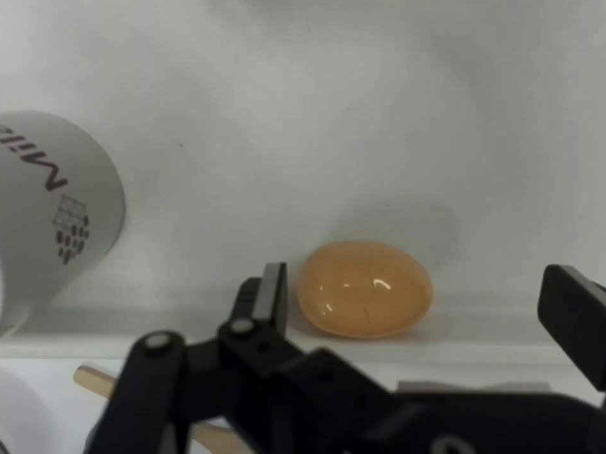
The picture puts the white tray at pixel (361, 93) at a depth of 216mm.
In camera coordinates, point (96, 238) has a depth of 209mm.
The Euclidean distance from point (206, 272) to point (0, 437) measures 155mm.
